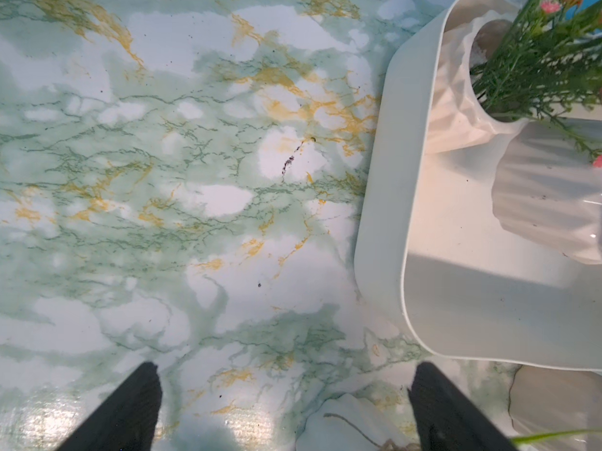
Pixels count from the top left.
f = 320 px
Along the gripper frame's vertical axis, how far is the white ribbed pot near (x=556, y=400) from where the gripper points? 22 cm down.
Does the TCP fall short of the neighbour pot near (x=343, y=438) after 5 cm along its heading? Yes.
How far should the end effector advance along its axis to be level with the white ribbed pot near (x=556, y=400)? 14 cm.
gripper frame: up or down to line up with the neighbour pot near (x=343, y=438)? Down.
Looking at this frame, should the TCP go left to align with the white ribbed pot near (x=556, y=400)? No.
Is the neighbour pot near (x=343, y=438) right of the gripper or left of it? Right.
